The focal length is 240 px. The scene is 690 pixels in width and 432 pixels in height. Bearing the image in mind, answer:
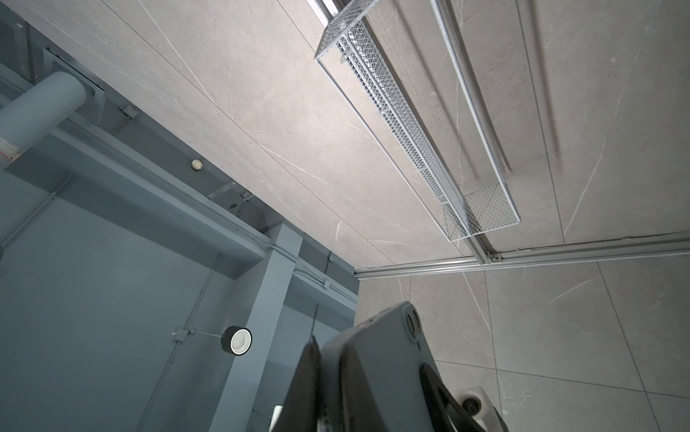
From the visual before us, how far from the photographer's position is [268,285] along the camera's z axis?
2.340 metres

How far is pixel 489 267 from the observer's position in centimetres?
77.0

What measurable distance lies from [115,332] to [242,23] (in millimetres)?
2456

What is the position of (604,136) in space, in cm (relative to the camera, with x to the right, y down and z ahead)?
(46.5, -12.6, 40.9)

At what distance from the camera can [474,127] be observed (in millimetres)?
448

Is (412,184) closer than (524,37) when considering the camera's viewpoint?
No

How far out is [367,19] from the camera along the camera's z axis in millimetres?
351

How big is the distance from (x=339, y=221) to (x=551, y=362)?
2.092 ft

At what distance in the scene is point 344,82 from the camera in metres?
0.431

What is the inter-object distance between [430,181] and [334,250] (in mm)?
551

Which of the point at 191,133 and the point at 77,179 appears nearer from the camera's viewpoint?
the point at 191,133

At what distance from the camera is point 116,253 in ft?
6.633

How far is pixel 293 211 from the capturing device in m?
0.820

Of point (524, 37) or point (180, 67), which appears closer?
point (524, 37)

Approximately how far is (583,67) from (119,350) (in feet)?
9.205

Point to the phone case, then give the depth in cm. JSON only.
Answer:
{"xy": [373, 359], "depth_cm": 11.7}

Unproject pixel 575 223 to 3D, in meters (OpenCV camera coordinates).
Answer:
(0.596, 0.016, 0.584)

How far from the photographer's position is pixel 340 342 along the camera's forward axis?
0.308ft
